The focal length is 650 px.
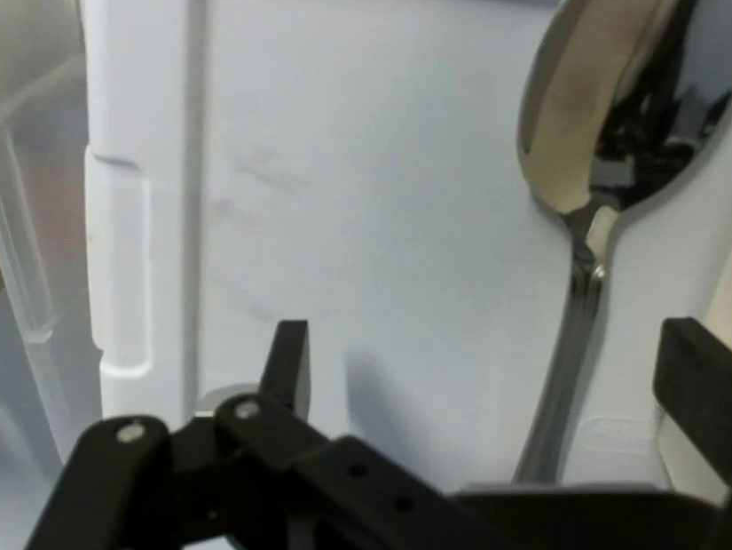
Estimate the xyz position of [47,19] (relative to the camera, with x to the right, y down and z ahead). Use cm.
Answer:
(-8.2, -6.5, 16.6)

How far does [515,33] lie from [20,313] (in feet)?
0.481

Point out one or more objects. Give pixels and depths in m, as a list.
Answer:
- silver spoon (565, 358): 0.186 m

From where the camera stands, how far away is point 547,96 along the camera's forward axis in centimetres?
14.7

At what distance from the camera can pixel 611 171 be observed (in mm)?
156

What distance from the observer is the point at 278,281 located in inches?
6.93

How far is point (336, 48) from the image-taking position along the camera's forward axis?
0.478 ft

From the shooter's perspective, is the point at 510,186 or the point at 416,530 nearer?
the point at 416,530

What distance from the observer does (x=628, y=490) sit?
9.8 cm

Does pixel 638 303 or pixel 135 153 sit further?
pixel 638 303

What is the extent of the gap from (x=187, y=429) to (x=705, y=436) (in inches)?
4.16

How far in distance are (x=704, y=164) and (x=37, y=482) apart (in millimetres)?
373

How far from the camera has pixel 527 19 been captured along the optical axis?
14.2 cm

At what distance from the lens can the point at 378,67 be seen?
0.148 m

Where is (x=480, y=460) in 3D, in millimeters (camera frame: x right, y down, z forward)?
(36, 59, 207)

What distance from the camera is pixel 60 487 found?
0.095 meters

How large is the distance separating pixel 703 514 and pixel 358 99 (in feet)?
0.352

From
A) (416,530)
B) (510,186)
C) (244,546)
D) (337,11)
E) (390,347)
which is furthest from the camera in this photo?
(390,347)
